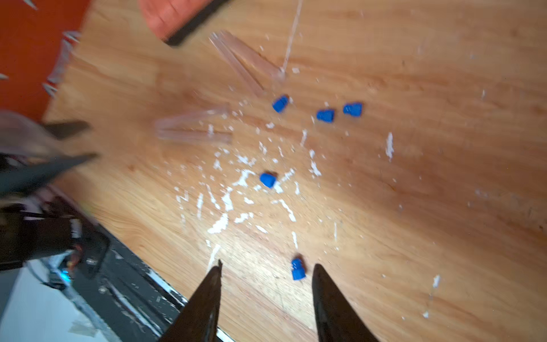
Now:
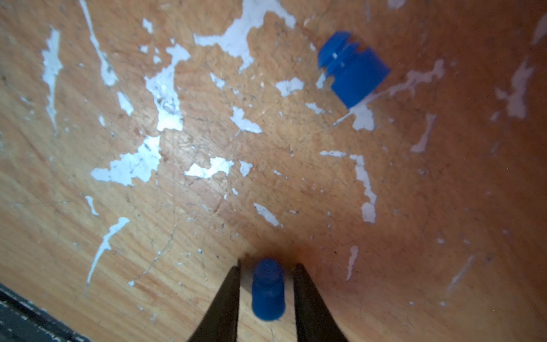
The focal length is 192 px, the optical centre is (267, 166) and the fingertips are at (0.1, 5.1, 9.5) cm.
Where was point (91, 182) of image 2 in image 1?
[208, 234]
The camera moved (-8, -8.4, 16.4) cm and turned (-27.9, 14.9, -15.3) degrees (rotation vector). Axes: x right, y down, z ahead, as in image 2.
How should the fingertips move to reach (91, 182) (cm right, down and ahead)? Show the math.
Match in image 1: (208, 234)
Lens distortion: small, but non-square pixels can throw off triangulation
Estimated depth ≈ 9.1 cm
Right of the camera = (x - centre x) × depth / focal length = (91 - 267) × 9.1 / 192 = -8.3 cm
Down from the camera = (y - centre y) × depth / focal length = (182 - 166) × 9.1 / 192 = 0.8 cm
From the fingertips = (right, down, depth) - fingertips = (-8.3, 0.8, 9.1) - (0.1, 5.1, 9.5) = (-8.4, -4.3, -0.4) cm
Would closing now pinch that exact spot? no
